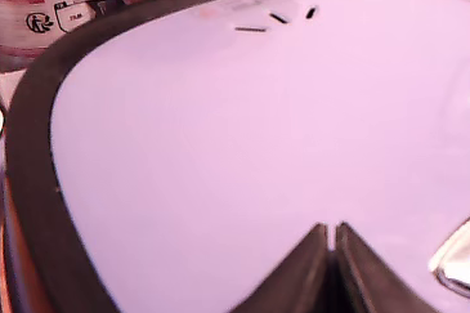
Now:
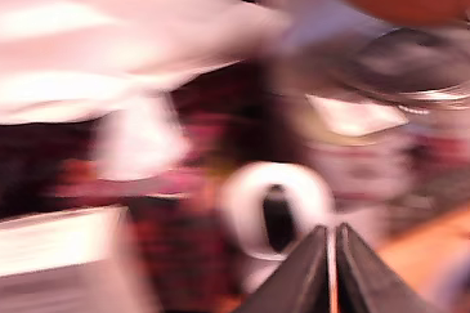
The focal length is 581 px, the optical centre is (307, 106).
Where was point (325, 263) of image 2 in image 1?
on the gripper
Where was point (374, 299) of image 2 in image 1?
on the gripper
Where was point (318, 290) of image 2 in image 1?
on the gripper
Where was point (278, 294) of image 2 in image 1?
on the gripper
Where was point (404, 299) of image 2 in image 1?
on the gripper
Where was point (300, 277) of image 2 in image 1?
on the gripper
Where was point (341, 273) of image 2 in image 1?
on the gripper
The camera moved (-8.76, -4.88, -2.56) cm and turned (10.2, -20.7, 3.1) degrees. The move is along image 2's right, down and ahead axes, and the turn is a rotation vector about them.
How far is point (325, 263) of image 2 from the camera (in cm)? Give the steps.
Same point in image 1: it moves with the camera, so can't triangulate
Estimated depth ~ 11.2 cm
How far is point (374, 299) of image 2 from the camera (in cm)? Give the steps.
Same point in image 1: it moves with the camera, so can't triangulate
Estimated depth ~ 9.4 cm
